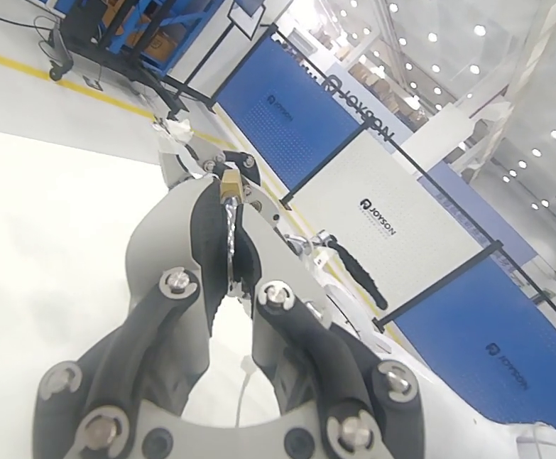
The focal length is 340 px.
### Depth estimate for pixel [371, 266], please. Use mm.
Around 3243 millimetres

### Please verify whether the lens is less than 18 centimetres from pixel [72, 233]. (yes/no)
No

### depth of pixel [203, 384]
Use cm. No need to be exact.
Around 44 centimetres

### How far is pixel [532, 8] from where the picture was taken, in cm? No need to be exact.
Around 364 centimetres

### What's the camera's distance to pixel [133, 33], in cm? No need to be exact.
Around 264 centimetres

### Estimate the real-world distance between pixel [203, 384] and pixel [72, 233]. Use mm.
Around 263 millimetres

